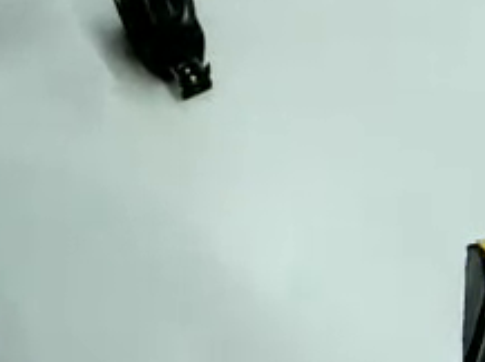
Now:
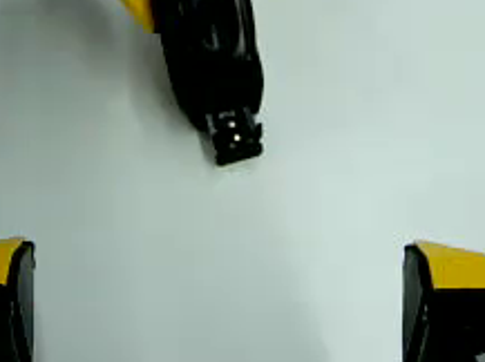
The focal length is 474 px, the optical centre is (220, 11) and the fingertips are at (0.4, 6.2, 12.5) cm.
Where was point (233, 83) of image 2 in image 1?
[184, 38]
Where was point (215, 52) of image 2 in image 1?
[171, 19]
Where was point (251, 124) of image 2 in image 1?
[201, 67]
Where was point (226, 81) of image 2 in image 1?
[179, 37]
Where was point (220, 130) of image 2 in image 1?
[181, 75]
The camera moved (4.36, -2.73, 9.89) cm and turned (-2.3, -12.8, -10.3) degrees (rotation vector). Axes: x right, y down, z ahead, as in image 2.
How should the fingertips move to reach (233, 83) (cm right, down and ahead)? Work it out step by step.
In image 1: (184, 38)
Lens distortion: small
Without the rotation = (184, 38) rotated by (2.3, 12.8, 10.3) degrees = (287, 22)
Shift in y = 22 - 83 = -61 px
Pixels from centre = 22 - 11 = 11 px
Depth = (focal length * move down - pixels from centre * move ahead) / shift = (474 * (-2.73) - 11 * 9.89) / (-61) = (-1294.02 - 108.79) / (-61) = -1402.81 / (-61) = 23.0 cm
Right of the camera = (x - centre x) * depth / focal length = (233 - 220) * 23.0 / 474 = 0.6 cm
Down from the camera = (y - centre y) * depth / focal length = (83 - 11) * 23.0 / 474 = 3.5 cm
From the fingertips = (right, down, depth) - fingertips = (0.6, 3.5, 23.0) - (0.4, 6.2, 12.5) = (0.2, -2.7, 10.5) cm
Would the fingertips close on that exact spot? no
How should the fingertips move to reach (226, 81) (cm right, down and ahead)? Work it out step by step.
In image 1: (179, 37)
Lens distortion: small
Without the rotation = (179, 37) rotated by (2.3, 12.8, 10.3) degrees = (283, 20)
Shift in y = 20 - 81 = -61 px
Pixels from centre = 20 - 11 = 9 px
Depth = (focal length * move down - pixels from centre * move ahead) / shift = (474 * (-2.73) - 9 * 9.89) / (-61) = (-1294.02 - 89.01) / (-61) = -1383.03 / (-61) = 22.7 cm
Right of the camera = (x - centre x) * depth / focal length = (226 - 220) * 22.7 / 474 = 0.3 cm
Down from the camera = (y - centre y) * depth / focal length = (81 - 11) * 22.7 / 474 = 3.4 cm
From the fingertips = (right, down, depth) - fingertips = (0.3, 3.4, 22.7) - (0.4, 6.2, 12.5) = (-0.1, -2.8, 10.2) cm
Would the fingertips close on that exact spot? no
